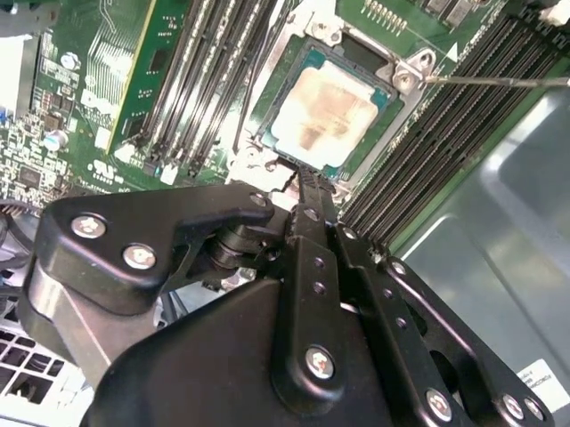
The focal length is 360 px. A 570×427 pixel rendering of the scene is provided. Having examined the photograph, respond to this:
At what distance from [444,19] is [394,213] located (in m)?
0.10

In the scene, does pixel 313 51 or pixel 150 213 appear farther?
pixel 313 51

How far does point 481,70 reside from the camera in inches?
6.56

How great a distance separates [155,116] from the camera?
0.18m

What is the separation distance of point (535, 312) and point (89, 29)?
0.743ft

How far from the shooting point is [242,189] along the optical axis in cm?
11.8

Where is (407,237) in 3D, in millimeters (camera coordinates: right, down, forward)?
(78, 16, 222)

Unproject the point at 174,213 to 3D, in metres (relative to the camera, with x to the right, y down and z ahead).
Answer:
(-0.027, 0.000, 0.087)

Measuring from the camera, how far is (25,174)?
0.666ft

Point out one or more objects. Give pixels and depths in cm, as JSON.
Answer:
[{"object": "cpu", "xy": [331, 116], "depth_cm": 17.4}, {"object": "thin lever", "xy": [500, 81], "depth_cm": 12.4}]

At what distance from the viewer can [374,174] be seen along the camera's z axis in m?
0.20

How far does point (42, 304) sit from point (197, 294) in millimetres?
207

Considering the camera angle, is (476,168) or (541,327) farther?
(476,168)

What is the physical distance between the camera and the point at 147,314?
2.78 inches

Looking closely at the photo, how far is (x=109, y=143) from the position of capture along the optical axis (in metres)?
0.15

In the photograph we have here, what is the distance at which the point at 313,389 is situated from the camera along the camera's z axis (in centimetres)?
5.7

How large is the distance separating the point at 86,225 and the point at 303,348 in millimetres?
48

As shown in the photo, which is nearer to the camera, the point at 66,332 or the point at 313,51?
the point at 66,332
